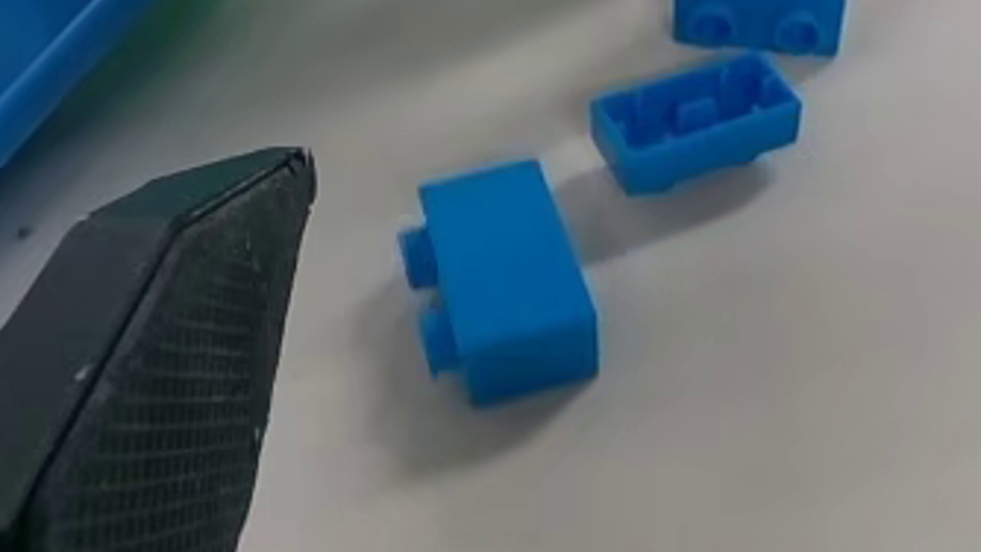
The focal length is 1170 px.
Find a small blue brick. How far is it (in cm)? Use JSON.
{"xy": [512, 318], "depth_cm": 16.3}
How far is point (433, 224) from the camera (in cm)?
17.7
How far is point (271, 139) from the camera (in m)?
0.212
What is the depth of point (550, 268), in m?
0.170
